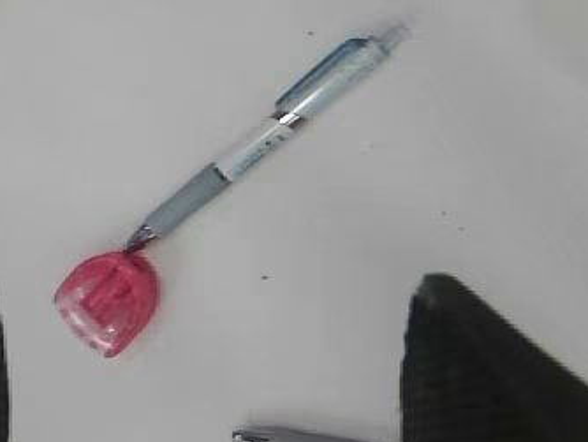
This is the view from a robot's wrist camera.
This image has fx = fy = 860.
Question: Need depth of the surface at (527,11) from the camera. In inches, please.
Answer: The depth is 13.4 inches.

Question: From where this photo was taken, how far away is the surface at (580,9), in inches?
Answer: Maybe 13.3 inches.

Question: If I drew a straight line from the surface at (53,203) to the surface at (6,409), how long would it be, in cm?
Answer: That's roughly 27.3 centimetres.

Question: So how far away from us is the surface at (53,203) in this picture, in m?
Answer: Its depth is about 0.383 metres.

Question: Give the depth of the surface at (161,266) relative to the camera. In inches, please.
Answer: 14.8 inches.

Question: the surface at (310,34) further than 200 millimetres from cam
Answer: Yep

